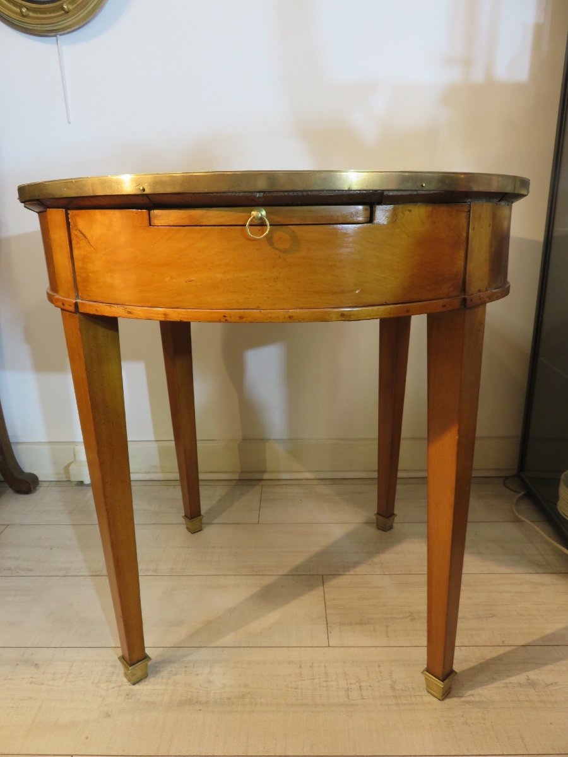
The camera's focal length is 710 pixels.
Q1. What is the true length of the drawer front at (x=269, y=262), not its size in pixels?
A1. 44.7 centimeters

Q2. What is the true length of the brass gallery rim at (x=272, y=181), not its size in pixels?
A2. 54.9 centimeters

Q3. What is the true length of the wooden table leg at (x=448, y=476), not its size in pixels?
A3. 51.3 centimeters

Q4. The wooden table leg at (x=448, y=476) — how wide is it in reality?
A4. 5.2 centimeters

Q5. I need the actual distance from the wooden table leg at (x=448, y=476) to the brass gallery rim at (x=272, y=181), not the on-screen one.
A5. 44.9 centimeters

